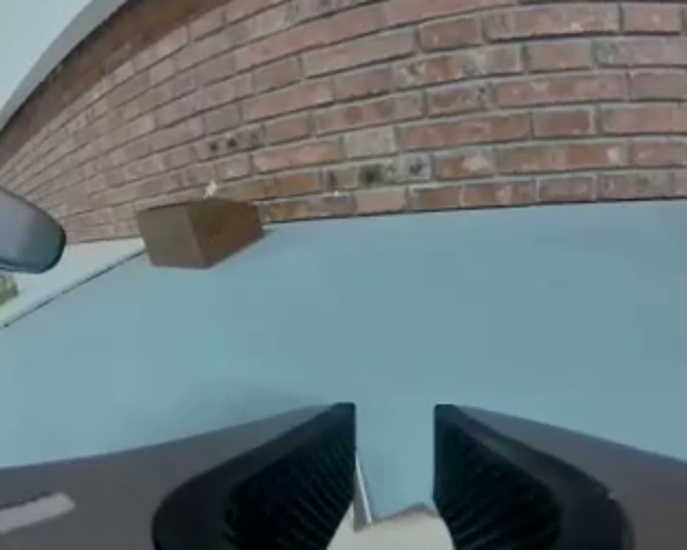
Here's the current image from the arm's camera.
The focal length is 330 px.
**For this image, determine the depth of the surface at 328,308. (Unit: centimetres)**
Around 36.2cm.

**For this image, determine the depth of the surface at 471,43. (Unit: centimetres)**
Around 45.3cm.

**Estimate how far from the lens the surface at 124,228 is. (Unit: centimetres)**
Around 107.5cm.

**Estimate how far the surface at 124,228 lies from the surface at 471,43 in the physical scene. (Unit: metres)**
Around 1.181m.

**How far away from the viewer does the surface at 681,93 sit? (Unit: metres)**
Around 0.331m.

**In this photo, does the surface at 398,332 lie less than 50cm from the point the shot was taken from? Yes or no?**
Yes.

